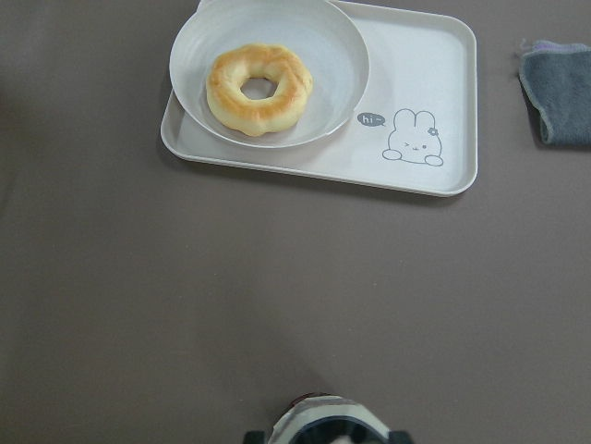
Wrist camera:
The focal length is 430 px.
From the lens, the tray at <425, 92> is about 45.3cm away.
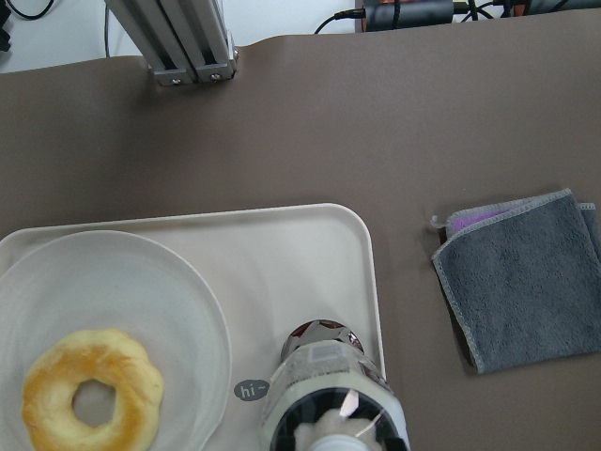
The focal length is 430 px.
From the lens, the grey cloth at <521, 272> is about 34.5cm away.
